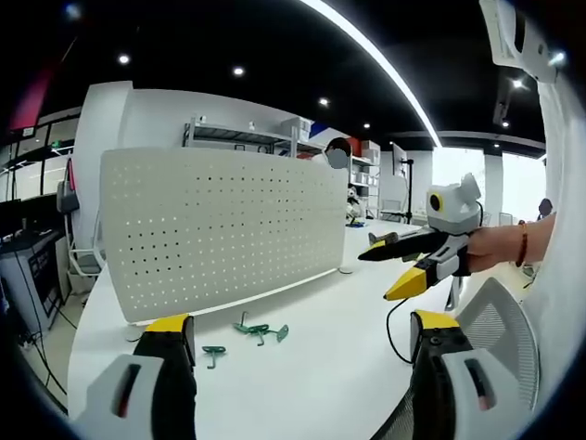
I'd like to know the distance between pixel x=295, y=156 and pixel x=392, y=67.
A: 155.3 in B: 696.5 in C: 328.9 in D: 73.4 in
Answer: D
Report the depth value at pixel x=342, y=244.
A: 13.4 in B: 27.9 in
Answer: B
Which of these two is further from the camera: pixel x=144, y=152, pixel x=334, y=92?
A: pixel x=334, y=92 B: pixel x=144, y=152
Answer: A
